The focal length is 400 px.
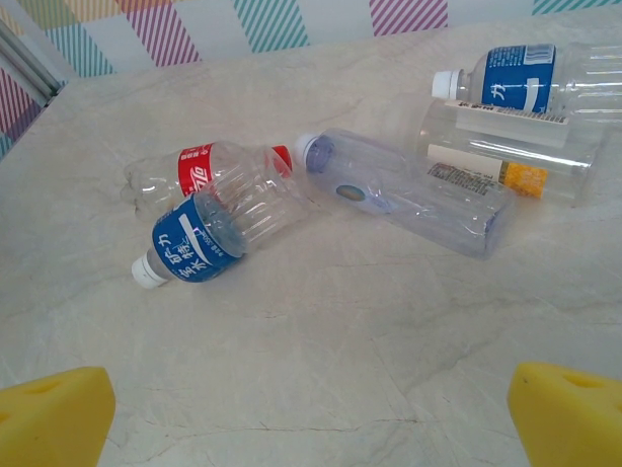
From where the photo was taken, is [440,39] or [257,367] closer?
[257,367]

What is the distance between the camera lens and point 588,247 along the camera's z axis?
0.890 feet

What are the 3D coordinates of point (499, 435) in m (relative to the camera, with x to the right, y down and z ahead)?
(0.107, 0.114, 0.225)

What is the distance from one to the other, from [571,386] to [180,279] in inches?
11.38

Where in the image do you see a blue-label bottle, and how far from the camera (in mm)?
(203,243), 303 mm

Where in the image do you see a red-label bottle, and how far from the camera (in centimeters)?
(206, 167), 34.1 centimeters

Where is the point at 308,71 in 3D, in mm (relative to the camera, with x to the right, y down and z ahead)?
(-3, -197, 483)

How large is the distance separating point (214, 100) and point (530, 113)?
0.368 m

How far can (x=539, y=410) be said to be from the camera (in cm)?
8.4

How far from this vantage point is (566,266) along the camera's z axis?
0.268 meters

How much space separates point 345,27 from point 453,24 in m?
0.128

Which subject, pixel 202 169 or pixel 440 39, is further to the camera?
pixel 440 39

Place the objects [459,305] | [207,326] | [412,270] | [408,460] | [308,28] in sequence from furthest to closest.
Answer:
[308,28] → [207,326] → [412,270] → [459,305] → [408,460]

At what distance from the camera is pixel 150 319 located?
0.339 metres

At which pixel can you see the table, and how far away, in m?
[318,325], 0.294 m

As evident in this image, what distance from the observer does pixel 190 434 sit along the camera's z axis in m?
0.274

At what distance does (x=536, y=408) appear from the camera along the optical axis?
3.33 inches

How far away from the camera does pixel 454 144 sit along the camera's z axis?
29.6 cm

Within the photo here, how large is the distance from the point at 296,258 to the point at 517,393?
0.817 feet

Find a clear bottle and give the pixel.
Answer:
[400,189]

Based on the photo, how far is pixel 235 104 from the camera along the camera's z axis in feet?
1.601
